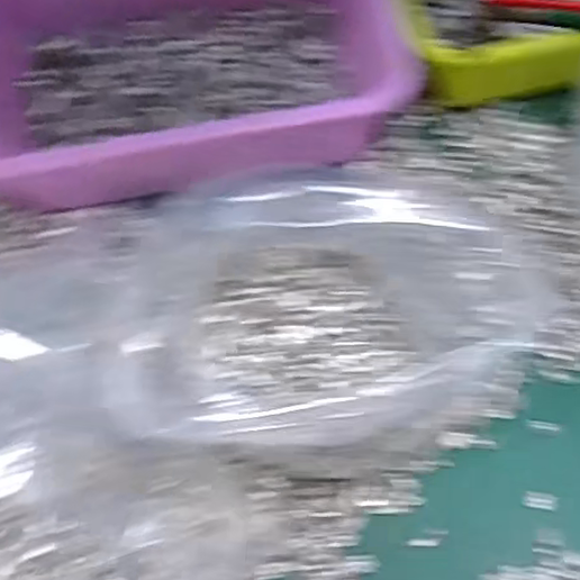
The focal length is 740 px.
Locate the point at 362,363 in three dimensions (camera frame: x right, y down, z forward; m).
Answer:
(0.037, 0.038, 0.375)

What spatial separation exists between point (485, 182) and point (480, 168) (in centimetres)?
1.5

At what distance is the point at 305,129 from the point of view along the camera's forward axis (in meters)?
0.498

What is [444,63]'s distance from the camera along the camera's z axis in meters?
0.519

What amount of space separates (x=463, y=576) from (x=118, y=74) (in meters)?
0.432

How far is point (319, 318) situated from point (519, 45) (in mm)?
256

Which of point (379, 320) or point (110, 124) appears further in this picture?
point (110, 124)

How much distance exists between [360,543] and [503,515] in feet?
0.257

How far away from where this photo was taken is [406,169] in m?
0.532

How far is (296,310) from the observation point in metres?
0.371

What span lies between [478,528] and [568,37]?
1.043ft

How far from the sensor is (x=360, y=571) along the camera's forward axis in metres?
0.382

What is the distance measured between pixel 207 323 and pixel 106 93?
27.6cm

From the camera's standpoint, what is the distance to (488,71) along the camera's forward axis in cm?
51.2

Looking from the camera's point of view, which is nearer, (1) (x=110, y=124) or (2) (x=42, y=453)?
(2) (x=42, y=453)

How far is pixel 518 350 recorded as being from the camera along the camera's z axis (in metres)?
0.443

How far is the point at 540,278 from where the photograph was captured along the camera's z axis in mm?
453

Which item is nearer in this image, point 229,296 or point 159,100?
point 229,296

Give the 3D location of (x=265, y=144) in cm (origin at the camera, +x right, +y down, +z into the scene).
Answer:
(-1.6, -9.7, 50.4)

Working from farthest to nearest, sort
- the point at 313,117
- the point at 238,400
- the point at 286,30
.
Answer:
the point at 286,30 → the point at 313,117 → the point at 238,400

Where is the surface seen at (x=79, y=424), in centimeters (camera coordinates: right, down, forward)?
(-10.8, 7.0, 38.9)

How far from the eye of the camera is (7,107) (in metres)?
0.530

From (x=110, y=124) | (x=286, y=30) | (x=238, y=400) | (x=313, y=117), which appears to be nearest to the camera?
(x=238, y=400)
